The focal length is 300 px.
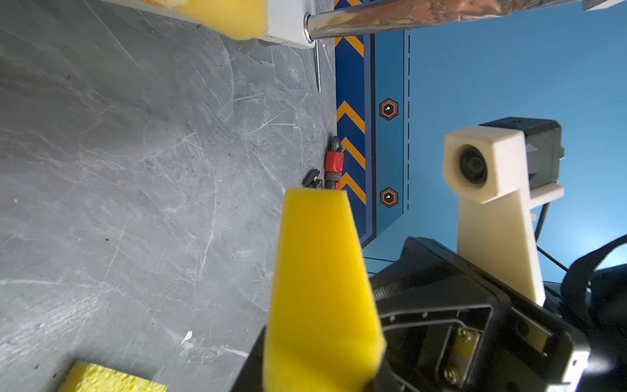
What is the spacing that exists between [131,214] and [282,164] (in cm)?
24.1

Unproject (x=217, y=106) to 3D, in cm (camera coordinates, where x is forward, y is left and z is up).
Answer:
(30.2, 9.9, 8.7)

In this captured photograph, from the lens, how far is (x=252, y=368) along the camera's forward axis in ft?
0.252

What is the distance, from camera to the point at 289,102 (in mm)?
449

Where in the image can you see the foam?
[319, 300]

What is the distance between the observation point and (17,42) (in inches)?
6.14

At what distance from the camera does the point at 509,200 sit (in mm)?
147

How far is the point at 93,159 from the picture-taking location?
198mm

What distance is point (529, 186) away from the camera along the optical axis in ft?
0.473

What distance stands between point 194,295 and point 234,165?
130 mm

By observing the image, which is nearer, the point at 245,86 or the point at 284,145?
the point at 245,86

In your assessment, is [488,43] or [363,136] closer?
[488,43]

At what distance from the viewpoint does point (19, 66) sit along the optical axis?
0.517ft

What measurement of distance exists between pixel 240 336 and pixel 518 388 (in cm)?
29.9

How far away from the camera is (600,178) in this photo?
1.872ft

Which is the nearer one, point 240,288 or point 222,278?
point 222,278

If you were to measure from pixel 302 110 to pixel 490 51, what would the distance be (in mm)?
414

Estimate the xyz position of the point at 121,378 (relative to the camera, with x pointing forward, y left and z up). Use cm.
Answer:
(21.6, 13.0, -11.5)
